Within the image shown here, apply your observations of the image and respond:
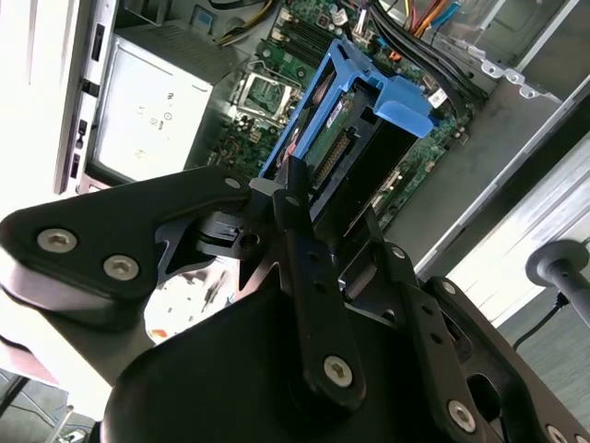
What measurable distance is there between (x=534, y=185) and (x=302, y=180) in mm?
238

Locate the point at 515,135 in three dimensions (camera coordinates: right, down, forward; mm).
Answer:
(196, -74, 320)

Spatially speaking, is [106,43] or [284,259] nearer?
[284,259]

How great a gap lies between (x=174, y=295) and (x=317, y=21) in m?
0.478

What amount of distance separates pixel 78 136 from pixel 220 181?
10.26 inches

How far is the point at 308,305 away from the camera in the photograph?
0.075 meters

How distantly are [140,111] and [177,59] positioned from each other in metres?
0.052

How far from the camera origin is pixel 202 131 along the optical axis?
0.329 m

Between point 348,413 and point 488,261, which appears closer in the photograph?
point 348,413

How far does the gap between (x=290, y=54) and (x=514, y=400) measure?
0.380m

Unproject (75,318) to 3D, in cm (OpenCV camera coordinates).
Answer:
(-4.0, 1.8, 6.6)

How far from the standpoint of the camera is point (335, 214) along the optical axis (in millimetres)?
137

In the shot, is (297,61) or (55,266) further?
(297,61)

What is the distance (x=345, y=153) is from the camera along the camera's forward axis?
0.132m

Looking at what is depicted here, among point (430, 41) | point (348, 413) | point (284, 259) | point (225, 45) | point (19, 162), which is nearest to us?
point (348, 413)

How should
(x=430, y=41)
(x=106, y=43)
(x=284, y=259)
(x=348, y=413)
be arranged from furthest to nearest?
(x=430, y=41) → (x=106, y=43) → (x=284, y=259) → (x=348, y=413)

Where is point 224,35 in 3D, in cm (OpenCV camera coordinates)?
(-7.3, -19.3, 38.1)

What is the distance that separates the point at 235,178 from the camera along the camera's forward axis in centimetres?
11.3

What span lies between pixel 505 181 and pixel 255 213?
0.255m

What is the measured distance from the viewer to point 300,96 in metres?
0.413

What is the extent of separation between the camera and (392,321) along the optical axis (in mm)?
96

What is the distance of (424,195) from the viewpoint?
43.9 centimetres

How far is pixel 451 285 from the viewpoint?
0.386 ft
